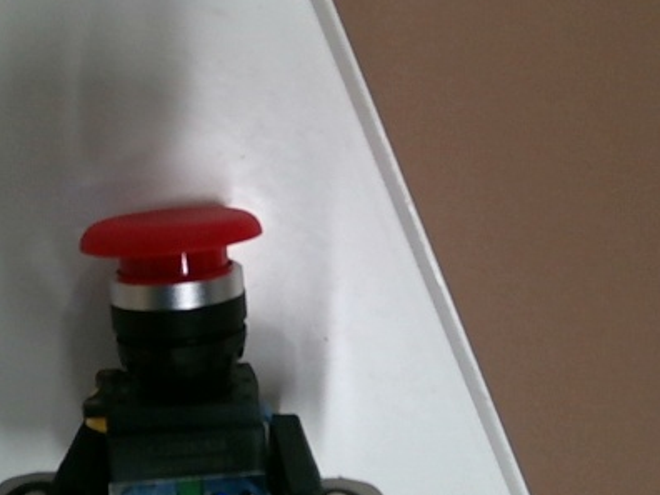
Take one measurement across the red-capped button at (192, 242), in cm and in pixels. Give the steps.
True size ≈ 3.6 cm
Opposite edges: (89, 254), (255, 236)
Apparent size = sqrt((255 - 89)^2 + (254 - 236)^2) = 167 px
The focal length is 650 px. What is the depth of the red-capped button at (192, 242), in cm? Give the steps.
Depth = focal length * true size / apparent size = 650 * 3.6 / 167 = 14.0 cm
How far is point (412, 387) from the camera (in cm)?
17.1
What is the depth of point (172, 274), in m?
0.134
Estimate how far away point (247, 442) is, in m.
0.130
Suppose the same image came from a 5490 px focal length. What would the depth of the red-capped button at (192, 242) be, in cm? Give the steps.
Depth = focal length * true size / apparent size = 5490 * 3.6 / 167 = 118.3 cm
